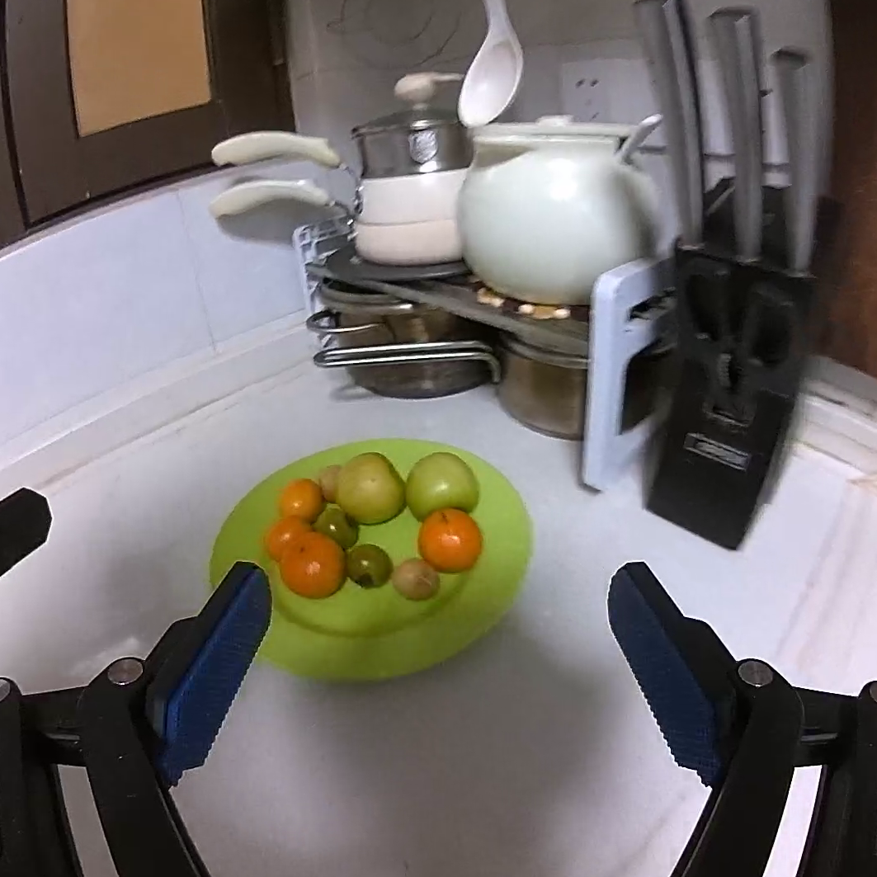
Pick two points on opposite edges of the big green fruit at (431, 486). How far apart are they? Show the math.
Actual span ≈ 4.7 cm
Opposite edges: (406, 491), (475, 478)
Span in the image = √((475 - 406)² + (491 - 478)²) = 70 px
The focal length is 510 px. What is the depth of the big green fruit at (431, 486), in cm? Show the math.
Distance = focal length × actual span / span in the image = 510 × 4.7 / 70 = 34.2 cm
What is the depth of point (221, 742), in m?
0.219
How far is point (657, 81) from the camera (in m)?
0.178
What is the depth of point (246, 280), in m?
0.537
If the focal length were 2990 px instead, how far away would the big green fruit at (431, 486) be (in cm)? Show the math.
Distance = focal length × actual span / span in the image = 2990 × 4.7 / 70 = 200.8 cm
